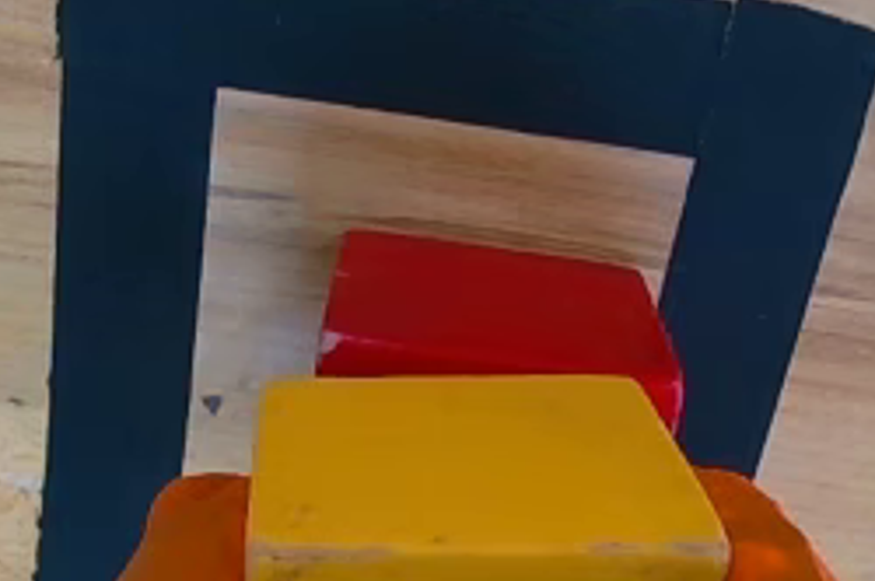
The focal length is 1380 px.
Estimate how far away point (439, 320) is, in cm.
15.4
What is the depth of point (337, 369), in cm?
14.9
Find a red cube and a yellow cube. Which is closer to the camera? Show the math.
Red cube: pixel (498, 327), depth ≈ 15.6 cm
Yellow cube: pixel (484, 558), depth ≈ 11.9 cm
Depths: 11.9 < 15.6
Closer to the camera: yellow cube
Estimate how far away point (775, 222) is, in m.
0.181
